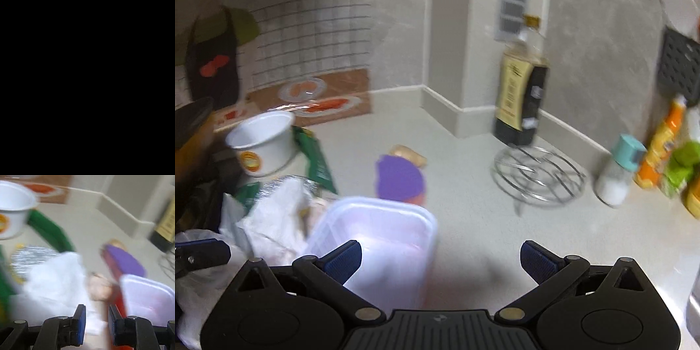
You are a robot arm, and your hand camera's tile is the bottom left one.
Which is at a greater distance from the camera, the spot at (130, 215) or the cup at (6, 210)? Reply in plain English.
Ranking the spot at (130, 215) and the cup at (6, 210) by depth, the farther comes out as the spot at (130, 215).
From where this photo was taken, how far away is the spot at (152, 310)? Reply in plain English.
The estimated depth of the spot at (152, 310) from the camera is 0.352 meters.
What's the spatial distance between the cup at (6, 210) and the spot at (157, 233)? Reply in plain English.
As the crow flies, the cup at (6, 210) to the spot at (157, 233) is 0.479 meters.
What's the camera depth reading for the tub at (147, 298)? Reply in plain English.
From the viewpoint of this photo, the tub at (147, 298) is 0.346 meters away.
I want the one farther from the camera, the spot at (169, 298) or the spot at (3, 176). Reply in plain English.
Given the spot at (169, 298) and the spot at (3, 176), the farther one from the lens is the spot at (3, 176).
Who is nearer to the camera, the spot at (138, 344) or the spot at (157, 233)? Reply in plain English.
Between the spot at (138, 344) and the spot at (157, 233), the lens is nearest to the spot at (138, 344).
